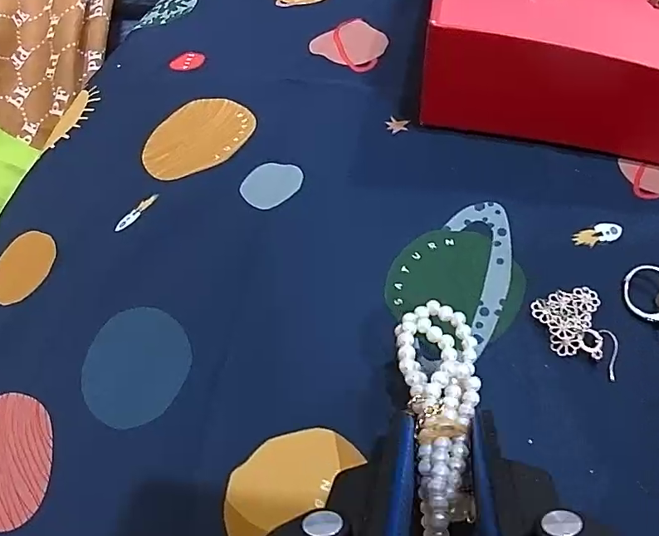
[INFO] depth at point (x=251, y=374) (millimeters): 152
[INFO] camera depth of the navy planet-print bedspread at pixel (x=175, y=269) (millimeters): 176
